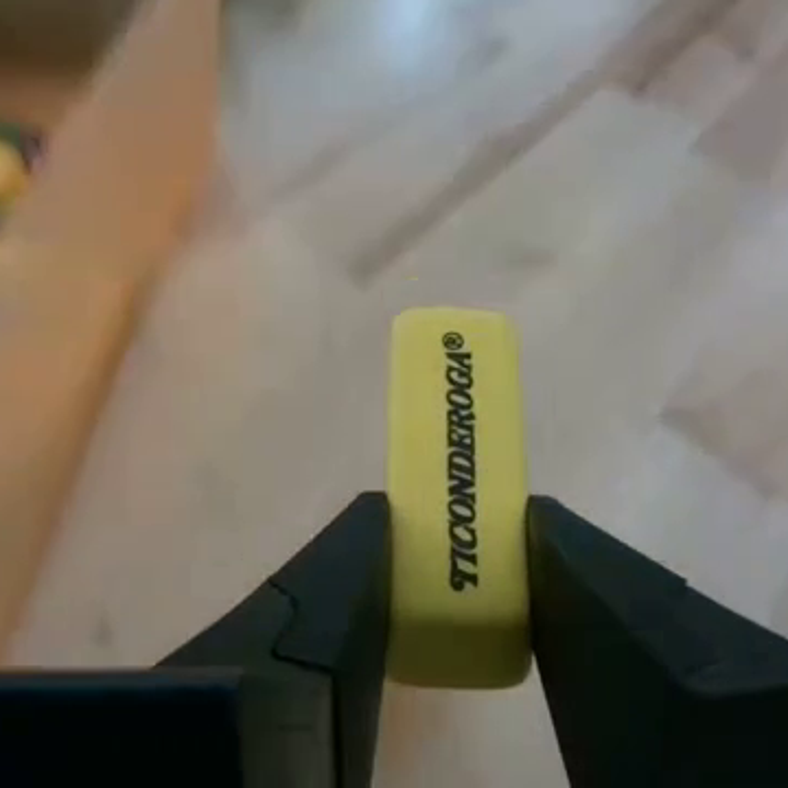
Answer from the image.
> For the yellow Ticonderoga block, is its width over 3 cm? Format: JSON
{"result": false}
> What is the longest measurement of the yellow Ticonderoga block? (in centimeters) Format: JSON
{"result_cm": 5.8}
